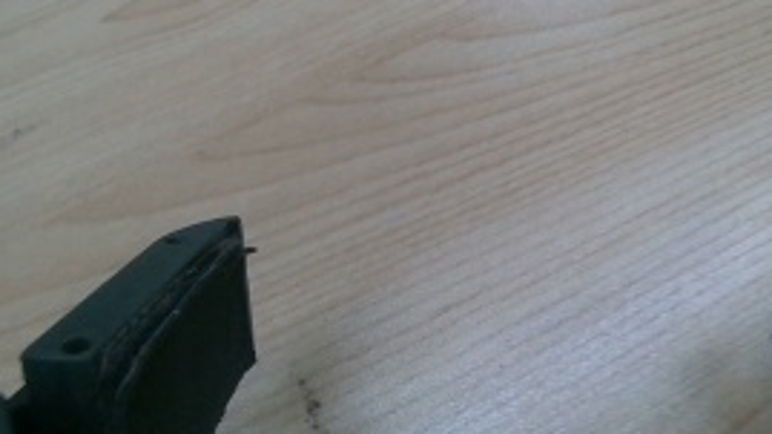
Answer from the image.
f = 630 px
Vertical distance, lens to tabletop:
4.4 in
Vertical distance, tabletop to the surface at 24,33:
0.0 in
